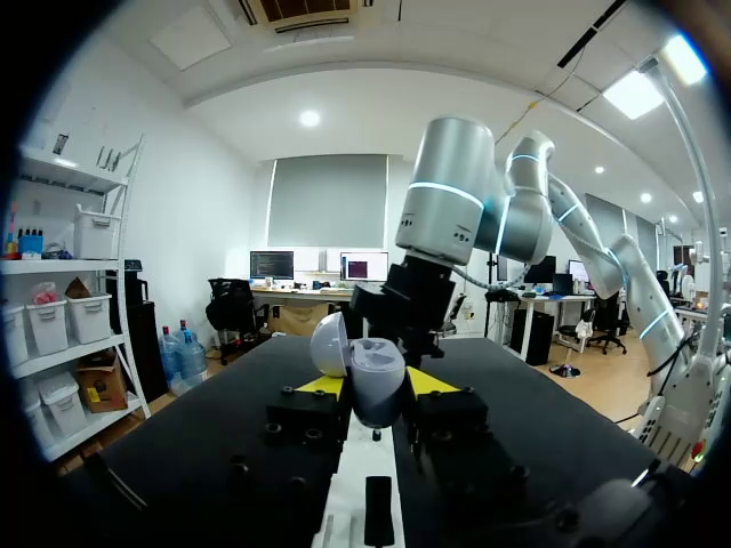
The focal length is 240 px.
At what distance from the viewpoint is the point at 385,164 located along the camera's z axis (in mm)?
2933

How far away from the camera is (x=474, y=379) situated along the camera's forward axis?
41.6cm

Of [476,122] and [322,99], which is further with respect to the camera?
[322,99]

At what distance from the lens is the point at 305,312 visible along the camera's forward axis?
5.578 feet

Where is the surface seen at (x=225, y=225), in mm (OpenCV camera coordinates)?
(-1792, -631, 2404)

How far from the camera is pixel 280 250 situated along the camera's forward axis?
9.751ft

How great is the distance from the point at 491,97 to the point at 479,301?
241.6 cm

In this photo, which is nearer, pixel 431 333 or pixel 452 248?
pixel 452 248

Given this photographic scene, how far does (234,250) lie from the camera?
264.9 cm

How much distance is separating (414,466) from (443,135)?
1.224ft

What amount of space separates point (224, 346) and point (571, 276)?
4.032 meters

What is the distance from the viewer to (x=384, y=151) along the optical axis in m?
2.814

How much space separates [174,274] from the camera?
5.373 ft

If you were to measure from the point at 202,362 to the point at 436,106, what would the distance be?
2928mm

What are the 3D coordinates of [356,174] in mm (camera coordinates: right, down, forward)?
(-257, -1367, 2935)

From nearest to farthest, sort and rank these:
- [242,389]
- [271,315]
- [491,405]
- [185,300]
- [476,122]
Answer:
[476,122]
[491,405]
[242,389]
[271,315]
[185,300]

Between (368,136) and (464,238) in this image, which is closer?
(464,238)

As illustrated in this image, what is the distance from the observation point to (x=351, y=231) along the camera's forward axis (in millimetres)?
2957

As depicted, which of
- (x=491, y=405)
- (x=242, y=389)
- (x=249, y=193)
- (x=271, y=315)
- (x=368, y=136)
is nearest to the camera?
(x=491, y=405)

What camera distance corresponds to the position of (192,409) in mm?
243

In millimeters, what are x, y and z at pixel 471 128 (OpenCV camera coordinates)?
(111, -176, 226)

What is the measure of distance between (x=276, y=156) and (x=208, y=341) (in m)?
2.519

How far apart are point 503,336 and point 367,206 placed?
2.328 meters
